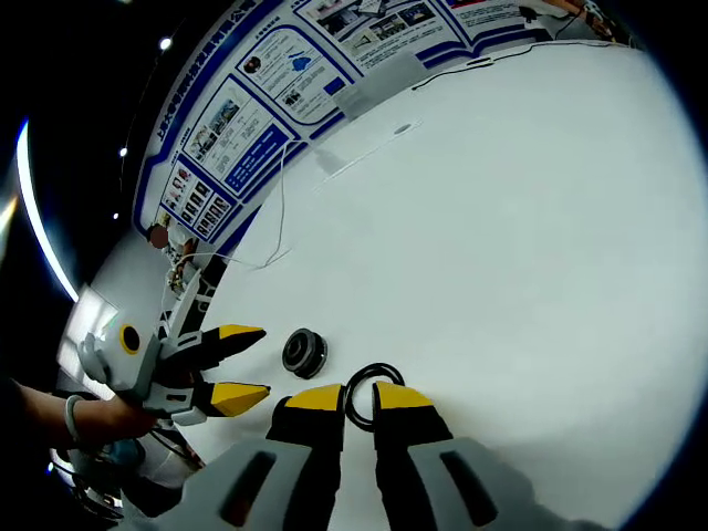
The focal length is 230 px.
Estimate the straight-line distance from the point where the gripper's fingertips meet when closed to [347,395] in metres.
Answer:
0.038

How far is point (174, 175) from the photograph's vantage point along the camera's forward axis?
2174mm

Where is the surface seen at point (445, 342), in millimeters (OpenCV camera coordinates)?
(54, 43, 134)

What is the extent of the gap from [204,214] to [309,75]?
91.52 inches

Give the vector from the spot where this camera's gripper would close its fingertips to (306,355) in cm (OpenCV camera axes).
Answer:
(-4.6, 0.6, 5.5)

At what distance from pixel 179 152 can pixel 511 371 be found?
3.293m

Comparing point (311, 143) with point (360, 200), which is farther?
point (311, 143)

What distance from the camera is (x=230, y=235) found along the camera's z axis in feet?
9.888

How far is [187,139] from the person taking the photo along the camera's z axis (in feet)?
6.013

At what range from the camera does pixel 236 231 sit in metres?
2.969

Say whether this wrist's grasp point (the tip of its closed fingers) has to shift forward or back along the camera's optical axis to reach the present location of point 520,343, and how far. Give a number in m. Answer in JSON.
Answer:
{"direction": "back", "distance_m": 0.023}

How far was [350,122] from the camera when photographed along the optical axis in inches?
35.76

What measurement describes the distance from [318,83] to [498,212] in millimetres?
2171

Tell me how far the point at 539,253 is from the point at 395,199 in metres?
0.182

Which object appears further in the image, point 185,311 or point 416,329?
point 185,311

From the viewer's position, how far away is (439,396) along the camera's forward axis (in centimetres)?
11.6

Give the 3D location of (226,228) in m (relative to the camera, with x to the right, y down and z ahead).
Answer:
(-1.886, -0.643, 2.919)

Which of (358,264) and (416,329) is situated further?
(358,264)

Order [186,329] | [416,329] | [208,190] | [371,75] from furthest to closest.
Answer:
[208,190]
[186,329]
[371,75]
[416,329]

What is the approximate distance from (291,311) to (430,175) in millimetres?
233

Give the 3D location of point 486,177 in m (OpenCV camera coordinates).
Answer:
(0.124, -0.093, 0.189)

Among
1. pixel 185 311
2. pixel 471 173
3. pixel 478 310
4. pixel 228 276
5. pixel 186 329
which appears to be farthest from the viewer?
pixel 186 329

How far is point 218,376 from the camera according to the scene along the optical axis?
0.312m

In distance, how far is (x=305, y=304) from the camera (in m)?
0.259

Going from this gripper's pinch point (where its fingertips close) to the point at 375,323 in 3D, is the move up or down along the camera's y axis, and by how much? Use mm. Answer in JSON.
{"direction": "up", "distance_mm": 22}

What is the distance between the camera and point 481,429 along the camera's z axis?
0.089 m

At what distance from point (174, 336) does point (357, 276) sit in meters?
1.938
